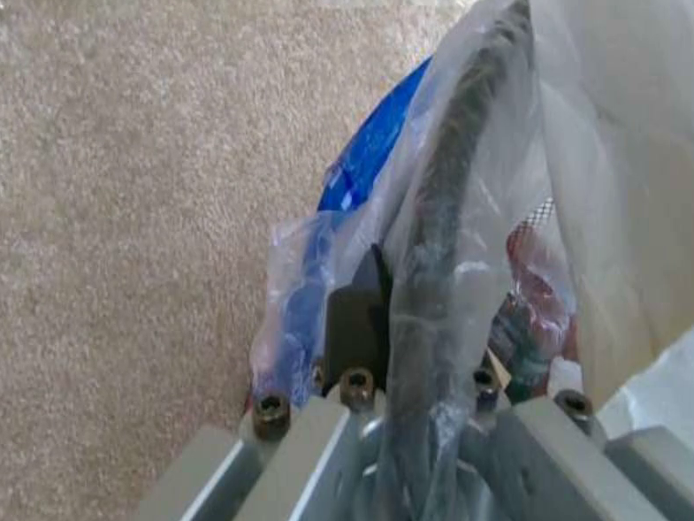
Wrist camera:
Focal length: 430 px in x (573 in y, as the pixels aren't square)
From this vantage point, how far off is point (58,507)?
26.1 centimetres
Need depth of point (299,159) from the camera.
37.8 centimetres
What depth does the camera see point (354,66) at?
42.5 centimetres
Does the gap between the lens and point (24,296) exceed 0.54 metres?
no
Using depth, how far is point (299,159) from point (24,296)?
21.0 centimetres
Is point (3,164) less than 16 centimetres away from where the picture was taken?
no
